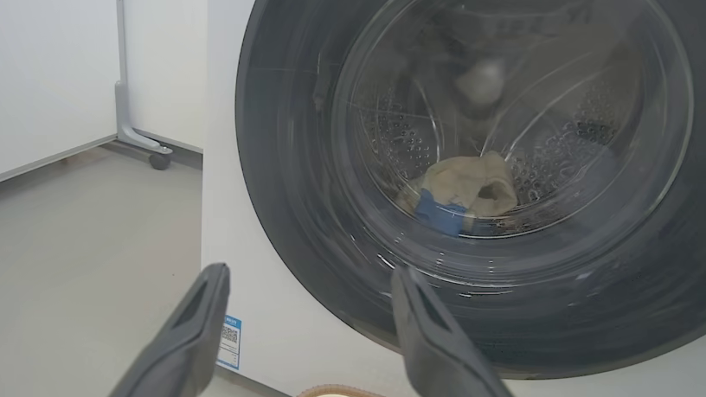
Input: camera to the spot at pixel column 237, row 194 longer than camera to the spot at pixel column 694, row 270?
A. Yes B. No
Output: A
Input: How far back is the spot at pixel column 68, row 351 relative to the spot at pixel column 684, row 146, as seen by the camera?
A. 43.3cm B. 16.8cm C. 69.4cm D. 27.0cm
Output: D
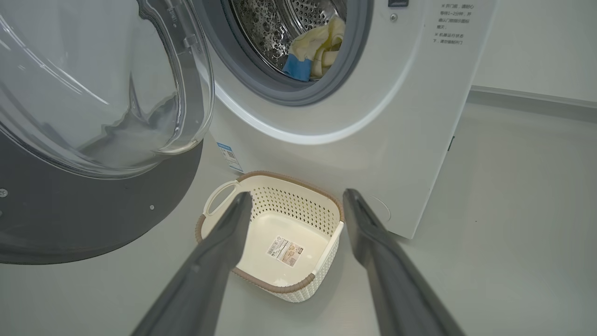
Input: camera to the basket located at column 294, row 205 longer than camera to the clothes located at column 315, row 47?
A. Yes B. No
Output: A
